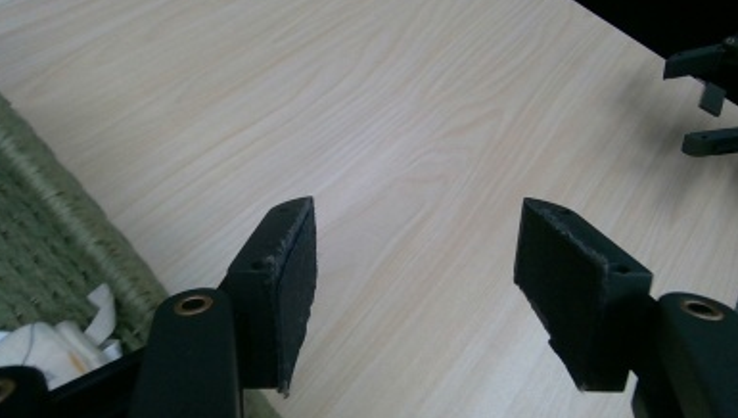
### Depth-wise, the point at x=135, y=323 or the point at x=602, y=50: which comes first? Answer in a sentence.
That would be the point at x=135, y=323.

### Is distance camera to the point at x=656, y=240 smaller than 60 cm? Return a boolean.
True

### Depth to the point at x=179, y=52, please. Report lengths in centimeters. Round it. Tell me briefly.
Close to 34 cm.

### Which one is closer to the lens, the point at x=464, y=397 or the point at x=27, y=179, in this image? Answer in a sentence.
The point at x=27, y=179 is closest.

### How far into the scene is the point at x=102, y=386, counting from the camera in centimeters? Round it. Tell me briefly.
6 cm.

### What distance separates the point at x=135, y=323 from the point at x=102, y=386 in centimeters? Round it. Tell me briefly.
Best guess: 20 cm.

